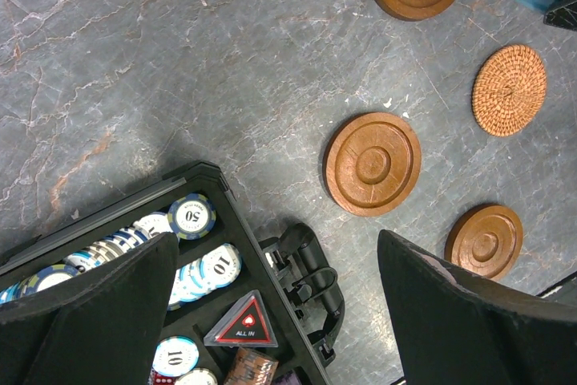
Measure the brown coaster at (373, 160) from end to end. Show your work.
Physical size: about 10.6 cm
Edge pixels: (373, 113), (373, 215)
Size in the image = 215 - 113 = 102 px
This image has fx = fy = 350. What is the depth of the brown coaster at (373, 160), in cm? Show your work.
Distance from the camera = focal length * physical size / size in the image = 350 * 10.6 / 102 = 36.4 cm
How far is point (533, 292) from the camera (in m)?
0.491
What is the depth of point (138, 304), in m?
0.107
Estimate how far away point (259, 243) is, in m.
0.313
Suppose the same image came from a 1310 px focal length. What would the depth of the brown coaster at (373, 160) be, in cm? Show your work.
Distance from the camera = focal length * physical size / size in the image = 1310 * 10.6 / 102 = 136.1 cm
